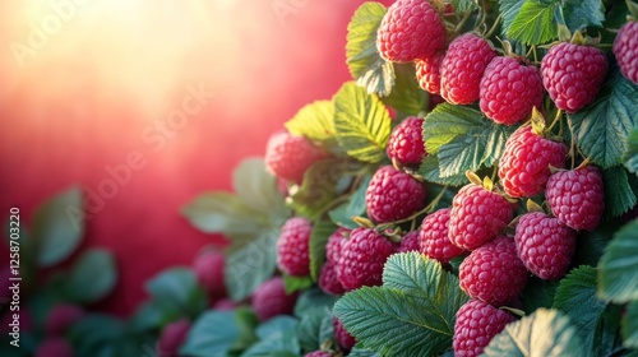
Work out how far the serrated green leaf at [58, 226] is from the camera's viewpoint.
0.600 m
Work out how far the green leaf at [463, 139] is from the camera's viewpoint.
0.382 m
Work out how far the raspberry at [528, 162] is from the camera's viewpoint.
0.358 m
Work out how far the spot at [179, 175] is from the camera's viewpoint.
0.577 m
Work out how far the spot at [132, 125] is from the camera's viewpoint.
0.578 m
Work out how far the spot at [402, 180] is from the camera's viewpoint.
0.404 m
